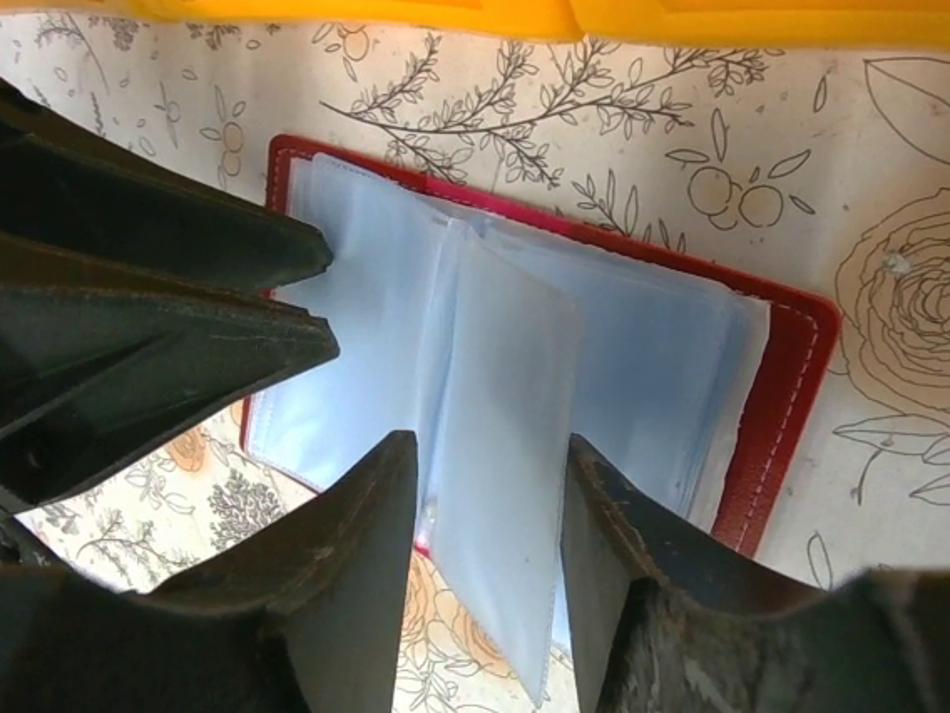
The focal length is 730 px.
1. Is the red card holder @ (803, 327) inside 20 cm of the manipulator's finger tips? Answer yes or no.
Yes.
